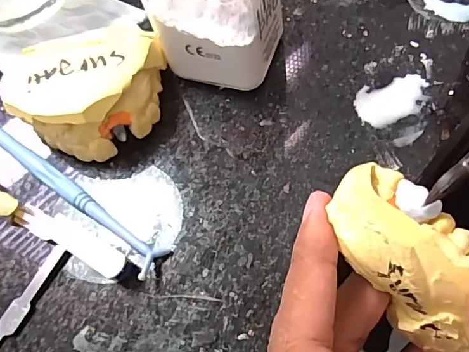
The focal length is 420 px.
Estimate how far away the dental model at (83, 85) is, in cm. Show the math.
Opposite edges: (0, 90), (162, 90)
True size ~ 6.1 cm
Apparent size = 162 - 0 = 162 px
Distance = focal length * true size / apparent size = 420 * 6.1 / 162 = 15.8 cm
